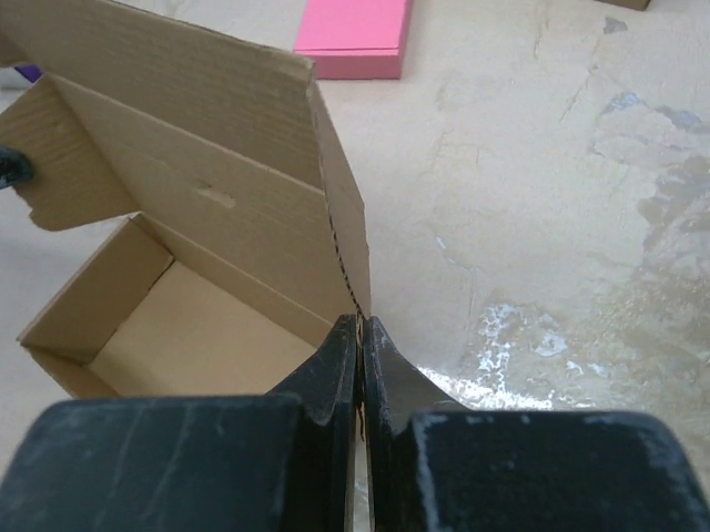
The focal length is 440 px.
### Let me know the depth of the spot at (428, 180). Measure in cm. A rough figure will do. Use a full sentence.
In this image, the depth of the spot at (428, 180) is roughly 29 centimetres.

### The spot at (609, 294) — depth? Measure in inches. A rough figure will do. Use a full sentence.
Seen from the camera, the spot at (609, 294) lies at a depth of 10 inches.

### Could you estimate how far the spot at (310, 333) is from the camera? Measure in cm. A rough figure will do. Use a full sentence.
Relative to the camera, the spot at (310, 333) sits at a depth of 24 centimetres.

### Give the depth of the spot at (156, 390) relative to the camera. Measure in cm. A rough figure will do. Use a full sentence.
From where the picture was taken, the spot at (156, 390) is about 27 centimetres away.

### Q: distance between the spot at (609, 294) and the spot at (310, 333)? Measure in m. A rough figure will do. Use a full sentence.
Measured point to point, the spot at (609, 294) and the spot at (310, 333) are 0.17 metres apart.

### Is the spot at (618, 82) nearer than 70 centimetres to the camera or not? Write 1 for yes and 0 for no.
1

